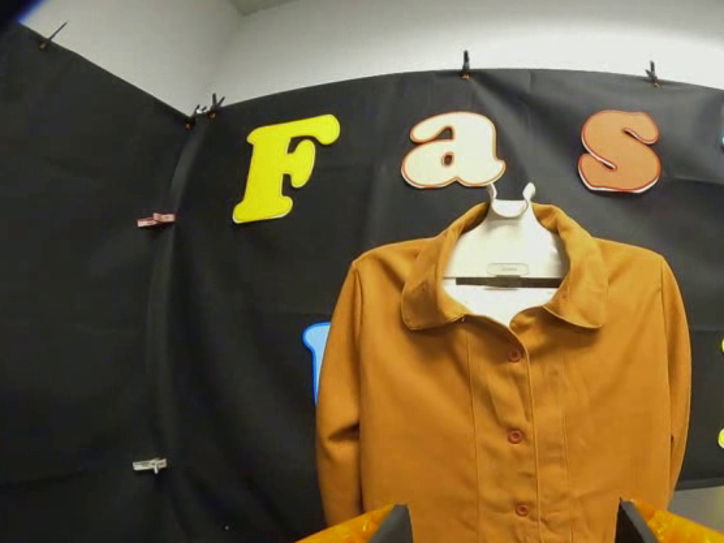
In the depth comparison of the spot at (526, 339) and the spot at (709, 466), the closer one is the spot at (526, 339).
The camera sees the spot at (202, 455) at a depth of 91.2 centimeters.
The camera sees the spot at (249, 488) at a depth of 87.0 centimeters.
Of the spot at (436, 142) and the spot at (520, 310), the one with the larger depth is the spot at (436, 142).
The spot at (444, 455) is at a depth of 39.6 centimeters.
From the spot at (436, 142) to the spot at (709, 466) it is 106.8 centimeters.
